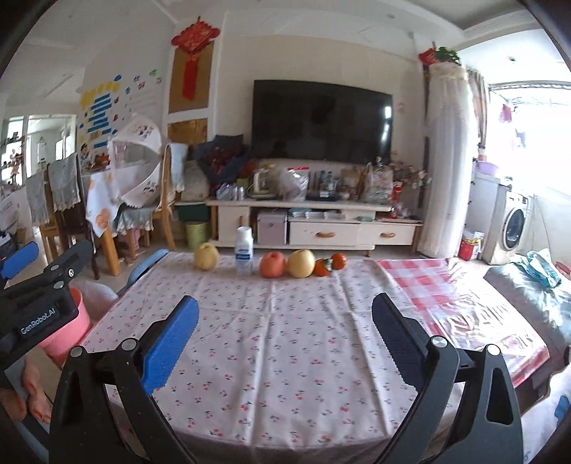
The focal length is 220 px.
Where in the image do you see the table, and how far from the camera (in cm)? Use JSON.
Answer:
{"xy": [285, 321], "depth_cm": 45.0}

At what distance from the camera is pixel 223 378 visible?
30.0 centimetres

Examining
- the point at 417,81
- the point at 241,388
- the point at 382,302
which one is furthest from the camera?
the point at 417,81

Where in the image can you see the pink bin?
(67, 331)

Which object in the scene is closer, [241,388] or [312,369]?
[241,388]

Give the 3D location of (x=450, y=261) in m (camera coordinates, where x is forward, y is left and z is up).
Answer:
(0.720, -0.670, -0.101)

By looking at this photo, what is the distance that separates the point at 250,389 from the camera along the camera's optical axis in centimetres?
28.3

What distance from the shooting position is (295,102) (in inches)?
61.59

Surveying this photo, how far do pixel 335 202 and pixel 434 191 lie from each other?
892 mm

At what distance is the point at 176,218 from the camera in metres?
1.707

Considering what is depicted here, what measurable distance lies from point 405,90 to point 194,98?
1.956 metres

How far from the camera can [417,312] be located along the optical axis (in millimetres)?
459

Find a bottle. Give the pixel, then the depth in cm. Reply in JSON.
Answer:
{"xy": [244, 250], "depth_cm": 60.2}

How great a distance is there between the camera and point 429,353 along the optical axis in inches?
2.40

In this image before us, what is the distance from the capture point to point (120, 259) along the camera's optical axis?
4.816 ft

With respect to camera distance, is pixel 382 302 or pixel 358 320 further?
pixel 358 320

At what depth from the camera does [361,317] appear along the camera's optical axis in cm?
45.8

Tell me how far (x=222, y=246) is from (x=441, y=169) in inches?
76.01

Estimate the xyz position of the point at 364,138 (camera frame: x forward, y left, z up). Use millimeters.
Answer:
(1671, -661, 839)

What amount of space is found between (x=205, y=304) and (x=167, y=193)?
127.2 centimetres
